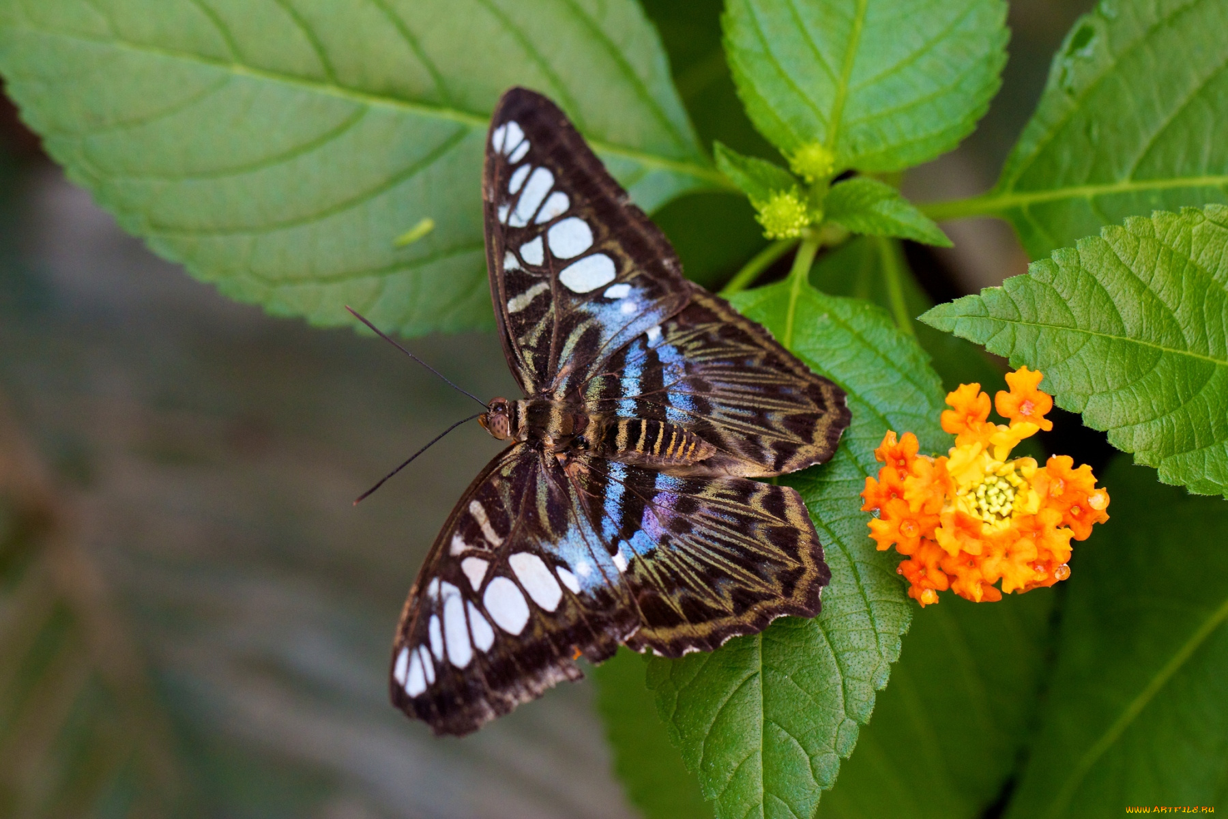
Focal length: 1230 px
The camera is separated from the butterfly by 17.6 centimetres.
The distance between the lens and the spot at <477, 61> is 20.2 centimetres.
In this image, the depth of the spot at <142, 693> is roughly 25.5 centimetres.
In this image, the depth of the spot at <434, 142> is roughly 20.4 centimetres.
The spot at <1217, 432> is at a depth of 15.4 centimetres.
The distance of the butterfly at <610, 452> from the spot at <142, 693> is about 13.5 centimetres.
